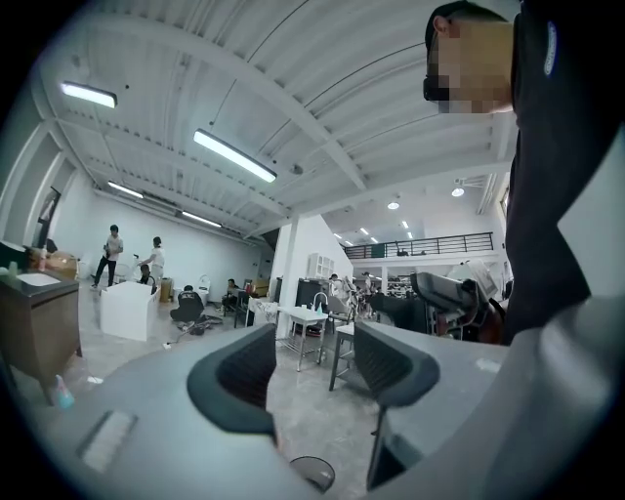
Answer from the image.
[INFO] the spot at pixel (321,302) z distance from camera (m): 2.37
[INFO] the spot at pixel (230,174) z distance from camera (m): 2.27
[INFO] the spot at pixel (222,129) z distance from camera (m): 1.38
